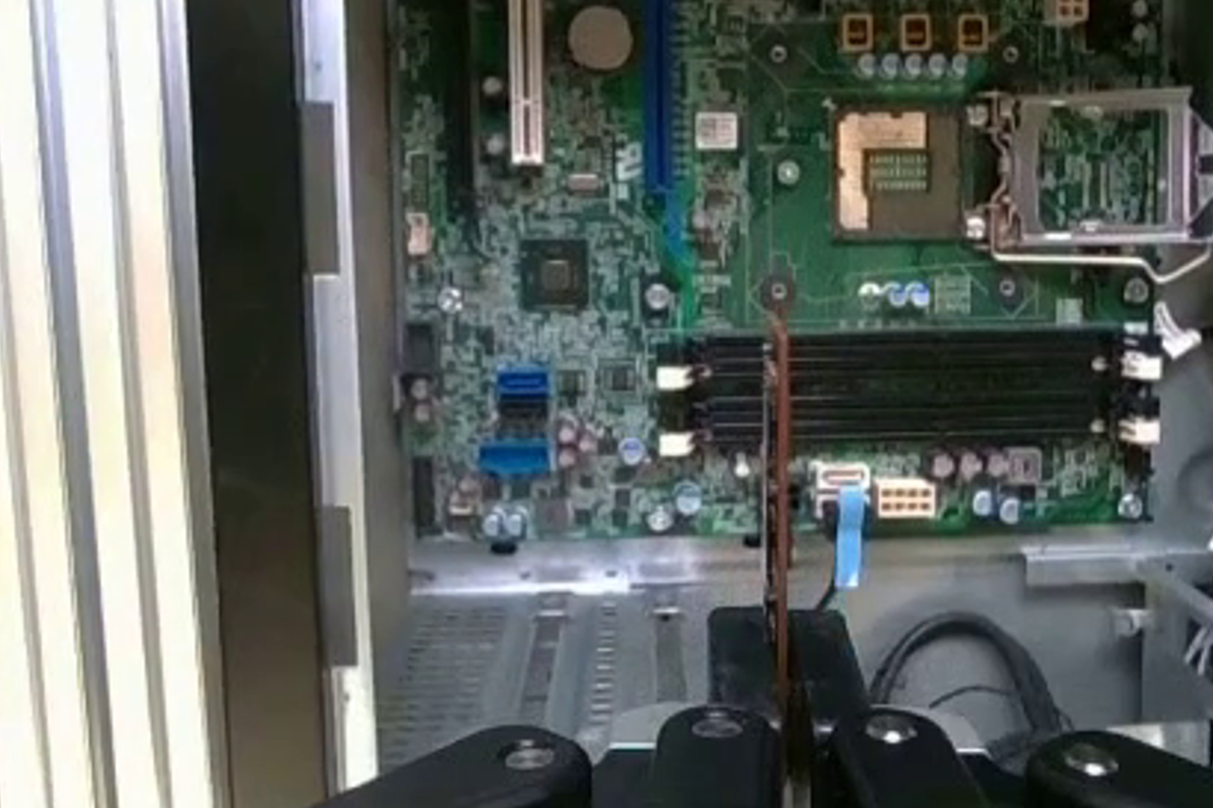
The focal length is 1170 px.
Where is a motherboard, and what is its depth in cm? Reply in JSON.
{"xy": [747, 69], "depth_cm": 37.0}
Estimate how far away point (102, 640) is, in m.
0.394
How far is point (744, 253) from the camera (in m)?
0.376
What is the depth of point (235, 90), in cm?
21.1
